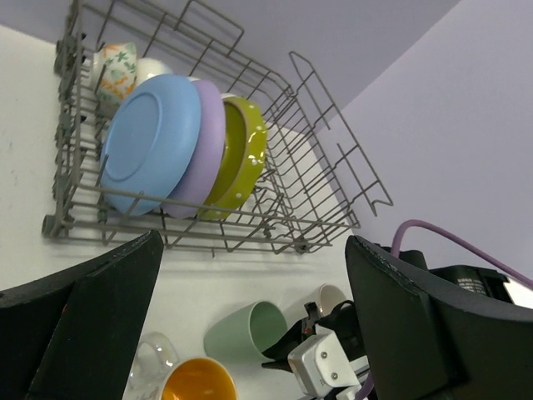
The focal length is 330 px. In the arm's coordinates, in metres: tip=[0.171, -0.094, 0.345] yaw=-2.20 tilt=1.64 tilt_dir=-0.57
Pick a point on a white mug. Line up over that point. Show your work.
White mug: at (198, 378)
Spot straight below the gripper: (60, 393)
Gap right in the picture ≈ 0.117 m
Gap up in the picture ≈ 0.020 m
Picture right, in the arm's axes = (cos(yaw), sin(yaw)) = (cos(-2.20), sin(-2.20)) = (-0.589, -0.808)
Picture up, in the arm's axes = (-sin(yaw), cos(yaw)) = (0.808, -0.589)
Move = gap right × picture right + gap up × picture up = 0.117 × (-0.589, -0.808) + 0.020 × (0.808, -0.589) = (-0.053, -0.106) m
Target = tip + move = (0.171, -0.094) + (-0.053, -0.106) = (0.118, -0.200) m
Length of the move = √((-0.053)² + (-0.106)²) = 0.119 m
Lined up to begin with (within 0.02 m)? 0.119 ≥ 0.02, so no
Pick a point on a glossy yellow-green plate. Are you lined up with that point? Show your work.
Glossy yellow-green plate: at (243, 160)
Spot straight below the gripper: (60, 393)
Gap right in the picture ≈ 0.071 m
Gap up in the picture ≈ 0.249 m
Picture right, in the arm's axes = (cos(yaw), sin(yaw)) = (cos(-2.20), sin(-2.20)) = (-0.589, -0.808)
Picture up, in the arm's axes = (-sin(yaw), cos(yaw)) = (0.808, -0.589)
Move = gap right × picture right + gap up × picture up = 0.071 × (-0.589, -0.808) + 0.249 × (0.808, -0.589) = (0.159, -0.204) m
Target = tip + move = (0.171, -0.094) + (0.159, -0.204) = (0.330, -0.298) m
Length of the move = √(0.159² + (-0.204)²) = 0.259 m
Lined up (within 0.02 m)? 0.259 ≥ 0.02, so no
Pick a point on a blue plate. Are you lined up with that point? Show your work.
Blue plate: at (154, 128)
Spot straight below the gripper: (60, 393)
Gap right in the picture ≈ -0.042 m, ignoring height (the point only appears right of the landing spot because of the viewpoint)
Gap up in the picture ≈ 0.240 m
Picture right, in the arm's axes = (cos(yaw), sin(yaw)) = (cos(-2.20), sin(-2.20)) = (-0.589, -0.808)
Picture up, in the arm's axes = (-sin(yaw), cos(yaw)) = (0.808, -0.589)
Move = gap right × picture right + gap up × picture up = -0.042 × (-0.589, -0.808) + 0.240 × (0.808, -0.589) = (0.219, -0.107) m
Target = tip + move = (0.171, -0.094) + (0.219, -0.107) = (0.390, -0.201) m
Length of the move = √(0.219² + (-0.107)²) = 0.244 m
Lined up (within 0.02 m)? 0.244 ≥ 0.02, so no
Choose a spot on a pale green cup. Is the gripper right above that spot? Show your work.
Pale green cup: at (239, 337)
Spot straight below the gripper: (60, 393)
Gap right in the picture ≈ 0.160 m
Gap up in the picture ≈ 0.073 m
Picture right, in the arm's axes = (cos(yaw), sin(yaw)) = (cos(-2.20), sin(-2.20)) = (-0.589, -0.808)
Picture up, in the arm's axes = (-sin(yaw), cos(yaw)) = (0.808, -0.589)
Move = gap right × picture right + gap up × picture up = 0.160 × (-0.589, -0.808) + 0.073 × (0.808, -0.589) = (-0.035, -0.172) m
Target = tip + move = (0.171, -0.094) + (-0.035, -0.172) = (0.136, -0.266) m
Length of the move = √((-0.035)² + (-0.172)²) = 0.176 m
Lined up (within 0.02 m)? 0.176 ≥ 0.02, so no
